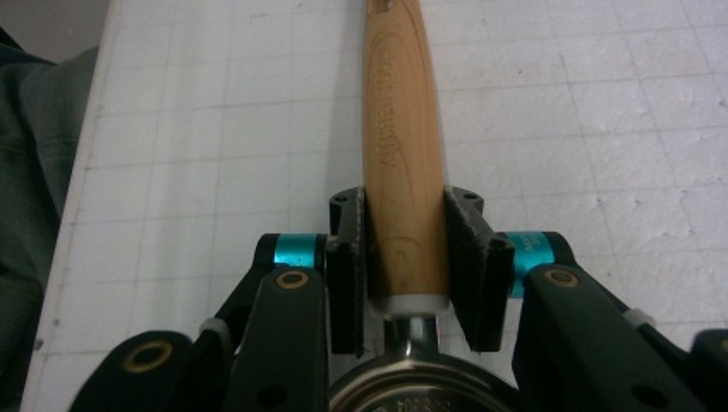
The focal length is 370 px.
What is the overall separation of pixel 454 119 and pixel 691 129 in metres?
0.075

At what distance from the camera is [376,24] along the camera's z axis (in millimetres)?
119

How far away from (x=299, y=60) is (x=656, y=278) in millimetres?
133

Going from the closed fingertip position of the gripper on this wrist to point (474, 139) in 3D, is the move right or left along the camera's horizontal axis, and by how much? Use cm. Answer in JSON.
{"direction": "right", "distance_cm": 2.7}

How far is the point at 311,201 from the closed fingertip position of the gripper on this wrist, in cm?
2.8

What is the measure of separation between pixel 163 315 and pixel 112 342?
0.016 metres

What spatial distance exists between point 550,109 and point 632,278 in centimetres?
5.8

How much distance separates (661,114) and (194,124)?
0.157 meters

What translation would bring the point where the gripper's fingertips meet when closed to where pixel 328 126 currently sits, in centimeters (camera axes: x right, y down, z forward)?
(-2.1, -3.5, 1.4)

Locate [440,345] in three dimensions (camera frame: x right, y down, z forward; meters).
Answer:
(0.019, 0.034, 0.091)

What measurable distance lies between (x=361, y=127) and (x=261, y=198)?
0.039 meters

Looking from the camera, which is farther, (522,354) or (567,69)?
(567,69)

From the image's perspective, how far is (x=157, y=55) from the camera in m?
0.141

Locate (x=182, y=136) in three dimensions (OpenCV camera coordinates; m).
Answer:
(-0.063, -0.024, 0.128)

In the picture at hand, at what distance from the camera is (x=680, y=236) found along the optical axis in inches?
4.26

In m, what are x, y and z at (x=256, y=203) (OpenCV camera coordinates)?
(-0.034, -0.001, 0.119)

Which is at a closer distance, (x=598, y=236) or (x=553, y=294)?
(x=553, y=294)

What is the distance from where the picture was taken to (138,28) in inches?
5.74

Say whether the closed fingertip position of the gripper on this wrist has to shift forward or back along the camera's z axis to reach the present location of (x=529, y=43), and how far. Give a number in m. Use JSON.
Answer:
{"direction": "forward", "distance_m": 0.021}

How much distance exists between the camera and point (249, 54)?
13.8 centimetres

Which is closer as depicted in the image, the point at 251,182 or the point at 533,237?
the point at 533,237

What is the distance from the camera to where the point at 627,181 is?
11.5cm

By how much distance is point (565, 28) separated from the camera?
5.30 inches

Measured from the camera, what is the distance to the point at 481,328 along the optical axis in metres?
0.073

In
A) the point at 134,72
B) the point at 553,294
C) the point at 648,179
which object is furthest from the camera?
the point at 134,72

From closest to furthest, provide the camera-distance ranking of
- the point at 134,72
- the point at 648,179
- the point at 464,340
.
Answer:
the point at 464,340 < the point at 648,179 < the point at 134,72

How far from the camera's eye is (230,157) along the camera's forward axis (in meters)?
0.125
